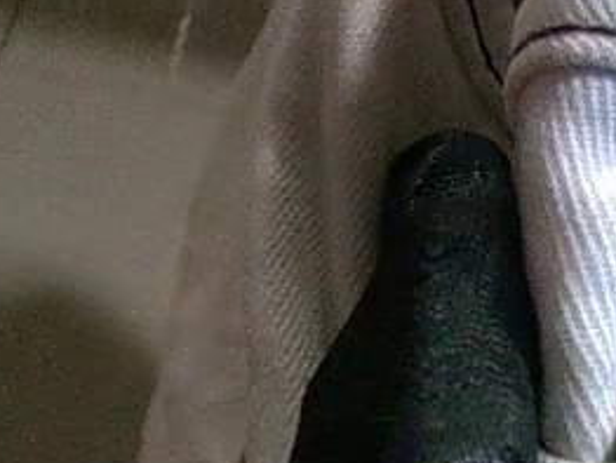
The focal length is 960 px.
what's the real distance the spot at column 607, row 372 to the spot at column 363, row 130
Use metres. Roughly is fine.
=> 0.04m
what's the real distance the spot at column 342, row 175 to the spot at column 541, row 323
Use metres. Roughly is fine.
=> 0.03m
what's the real distance the spot at column 464, row 17 to the spot at column 565, row 132
Use metres. Roughly is fine.
=> 0.03m
How far back from the lens is the spot at column 607, row 372? Use metres. Roughly is fine.
=> 0.06m
At what distance from the camera does the spot at column 565, row 132 appear? Use metres. Roughly is fine.
=> 0.06m
Work out how far the spot at column 278, row 278 is from the camera's viewpoint. Use metres. Roughly is fine.
=> 0.10m
How much distance separates the camera from the spot at column 464, row 17? Use metres. Roughly is fine.
=> 0.09m
So how far away from us is the spot at column 363, row 130 in this picture? Use metres. Roughly is fine.
=> 0.09m
